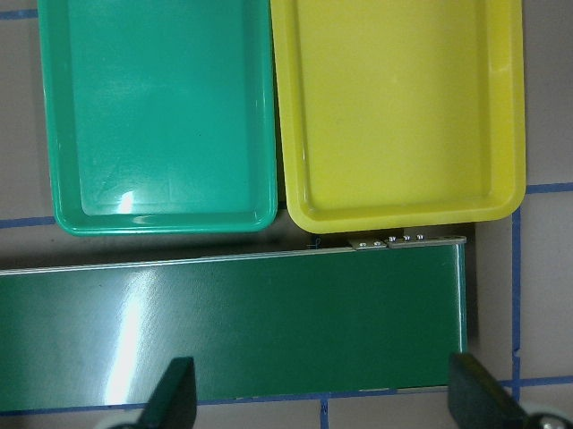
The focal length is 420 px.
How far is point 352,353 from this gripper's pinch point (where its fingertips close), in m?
0.297

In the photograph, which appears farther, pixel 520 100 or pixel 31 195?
pixel 31 195

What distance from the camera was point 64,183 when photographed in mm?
472

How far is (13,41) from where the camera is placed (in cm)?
47.4

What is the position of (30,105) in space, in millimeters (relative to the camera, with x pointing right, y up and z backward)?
(-299, 127, -482)

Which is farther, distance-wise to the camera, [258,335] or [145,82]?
[145,82]

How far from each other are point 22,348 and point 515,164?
0.567 meters

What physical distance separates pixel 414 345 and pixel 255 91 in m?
0.328

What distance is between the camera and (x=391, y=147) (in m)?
0.482

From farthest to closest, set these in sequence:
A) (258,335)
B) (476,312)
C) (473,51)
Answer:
(476,312) > (473,51) > (258,335)

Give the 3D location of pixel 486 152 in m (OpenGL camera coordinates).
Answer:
(0.227, 0.071, -0.477)

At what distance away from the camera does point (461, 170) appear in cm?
48.3

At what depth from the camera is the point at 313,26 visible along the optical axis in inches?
18.42

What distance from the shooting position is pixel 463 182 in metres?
0.485

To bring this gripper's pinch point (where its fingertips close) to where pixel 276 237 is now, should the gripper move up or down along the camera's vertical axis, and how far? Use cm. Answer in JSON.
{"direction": "up", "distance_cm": 3.1}

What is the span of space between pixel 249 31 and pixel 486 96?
278 mm

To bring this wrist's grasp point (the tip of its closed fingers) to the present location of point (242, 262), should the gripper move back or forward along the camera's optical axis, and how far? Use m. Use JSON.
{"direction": "forward", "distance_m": 0.267}

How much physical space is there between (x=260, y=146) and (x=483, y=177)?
260 millimetres

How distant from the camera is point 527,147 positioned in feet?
1.577

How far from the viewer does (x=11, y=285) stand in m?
0.432

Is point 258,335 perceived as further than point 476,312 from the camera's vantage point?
No

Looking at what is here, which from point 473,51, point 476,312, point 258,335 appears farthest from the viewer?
point 476,312

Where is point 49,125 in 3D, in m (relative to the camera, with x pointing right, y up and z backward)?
(-0.266, 0.099, -0.462)

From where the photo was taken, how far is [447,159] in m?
0.482

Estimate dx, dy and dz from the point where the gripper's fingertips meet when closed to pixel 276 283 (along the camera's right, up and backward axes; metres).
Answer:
(-0.024, -0.014, -0.270)

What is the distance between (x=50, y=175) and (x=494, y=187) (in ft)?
1.653

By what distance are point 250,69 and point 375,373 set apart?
36.1 cm
